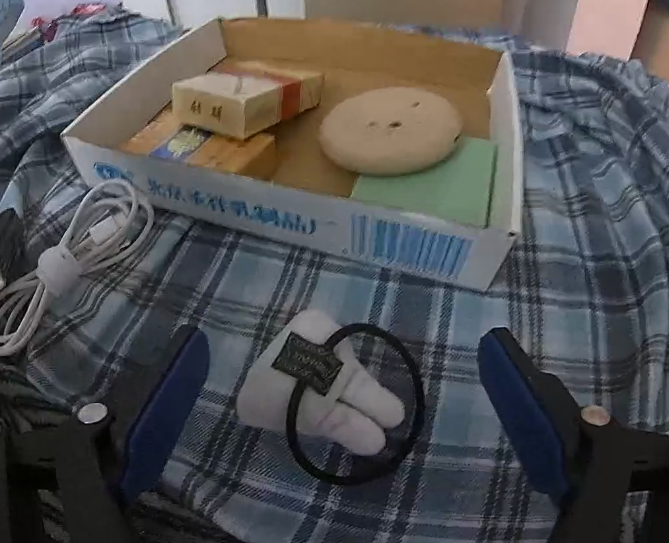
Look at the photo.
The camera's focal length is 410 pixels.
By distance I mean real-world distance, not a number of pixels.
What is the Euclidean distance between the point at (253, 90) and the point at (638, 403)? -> 0.239 meters
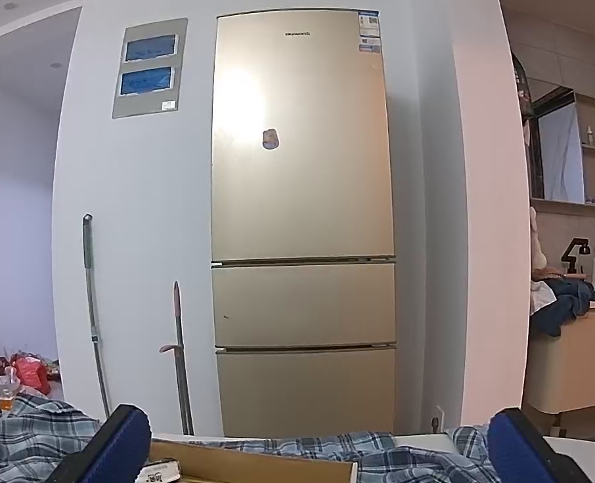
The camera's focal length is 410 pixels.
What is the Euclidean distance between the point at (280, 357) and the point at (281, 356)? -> 0.006 meters
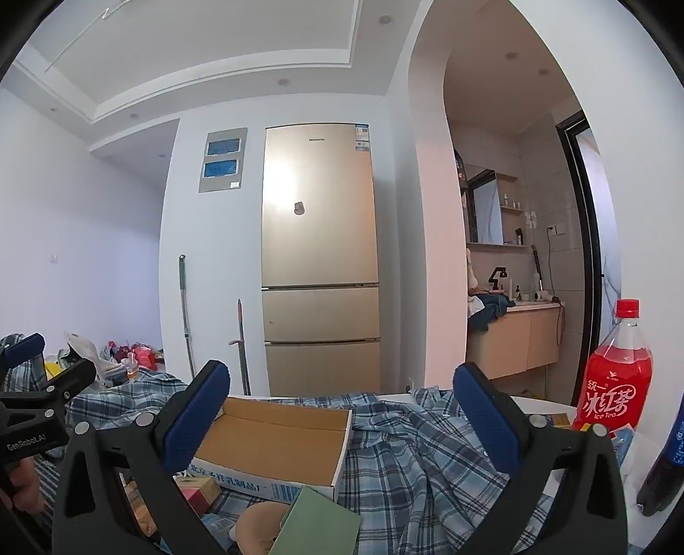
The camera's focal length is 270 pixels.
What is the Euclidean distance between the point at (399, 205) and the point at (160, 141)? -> 2.402 meters
